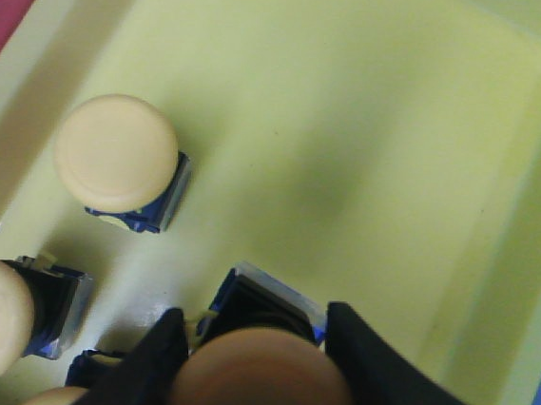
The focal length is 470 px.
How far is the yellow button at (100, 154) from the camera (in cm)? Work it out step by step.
True span ~ 3.7 cm
Edge pixels: (55, 154), (177, 154)
Span in the image = 177 - 55 = 122 px
Depth = focal length * true span / span in the image = 470 * 3.7 / 122 = 14.3 cm
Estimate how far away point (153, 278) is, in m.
0.22
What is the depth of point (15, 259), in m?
0.21
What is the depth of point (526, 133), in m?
0.24
